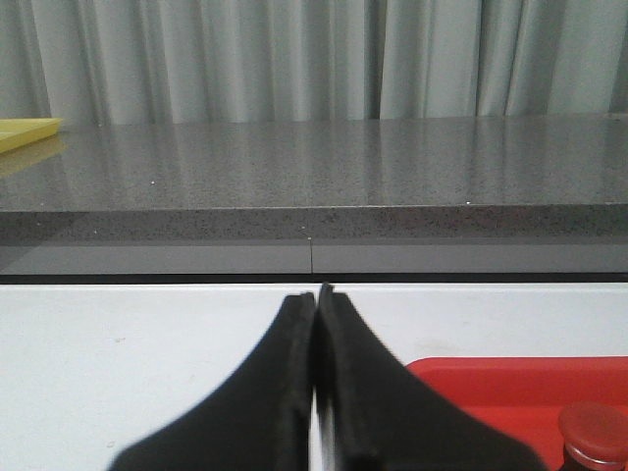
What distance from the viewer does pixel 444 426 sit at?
0.066 meters

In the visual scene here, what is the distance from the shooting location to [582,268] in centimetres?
54.5

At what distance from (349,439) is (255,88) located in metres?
1.115

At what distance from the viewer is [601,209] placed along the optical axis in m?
0.517

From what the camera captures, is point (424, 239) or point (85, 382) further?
point (424, 239)

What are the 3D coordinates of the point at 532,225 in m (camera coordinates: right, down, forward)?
(0.238, 0.013, 0.530)

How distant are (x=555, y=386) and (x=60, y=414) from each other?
390 millimetres

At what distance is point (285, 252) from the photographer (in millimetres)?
579

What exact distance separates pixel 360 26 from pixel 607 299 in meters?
0.758

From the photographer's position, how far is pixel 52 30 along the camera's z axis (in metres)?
1.092

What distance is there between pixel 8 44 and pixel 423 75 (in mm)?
958

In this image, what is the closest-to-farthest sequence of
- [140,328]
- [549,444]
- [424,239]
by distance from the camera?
[549,444]
[140,328]
[424,239]

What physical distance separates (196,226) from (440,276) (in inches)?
11.64

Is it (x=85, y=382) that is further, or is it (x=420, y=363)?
(x=85, y=382)

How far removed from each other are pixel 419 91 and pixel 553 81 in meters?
0.304

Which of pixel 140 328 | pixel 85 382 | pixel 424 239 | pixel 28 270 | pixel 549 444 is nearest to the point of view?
pixel 549 444

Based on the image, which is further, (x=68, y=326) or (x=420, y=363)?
(x=68, y=326)

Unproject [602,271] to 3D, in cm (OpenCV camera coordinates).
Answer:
(32.3, 6.5, 54.4)

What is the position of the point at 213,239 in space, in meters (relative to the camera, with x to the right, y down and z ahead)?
(-0.120, 0.031, 0.570)

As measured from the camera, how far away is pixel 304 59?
1.073 metres

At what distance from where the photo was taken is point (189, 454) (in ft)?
0.194

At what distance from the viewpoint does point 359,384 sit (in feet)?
0.252

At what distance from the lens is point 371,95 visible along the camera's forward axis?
3.635 feet
